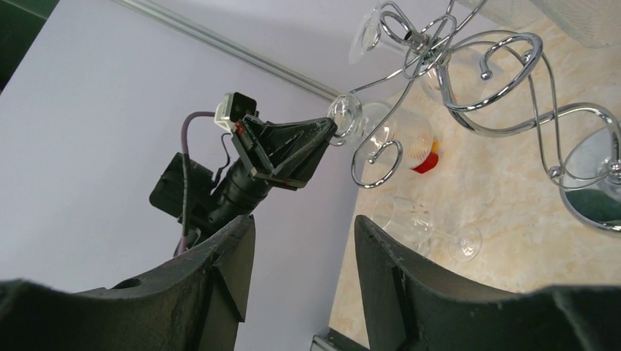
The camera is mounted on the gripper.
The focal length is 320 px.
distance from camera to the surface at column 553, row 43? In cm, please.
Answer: 52.8 cm.
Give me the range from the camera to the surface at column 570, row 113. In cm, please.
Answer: 46.0 cm.
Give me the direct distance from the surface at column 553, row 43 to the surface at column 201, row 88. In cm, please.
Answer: 80.7 cm.
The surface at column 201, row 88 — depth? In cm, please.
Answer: 89.2 cm.
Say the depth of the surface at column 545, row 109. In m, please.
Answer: 0.497 m.
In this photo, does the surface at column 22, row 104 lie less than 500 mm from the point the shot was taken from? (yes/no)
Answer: No.
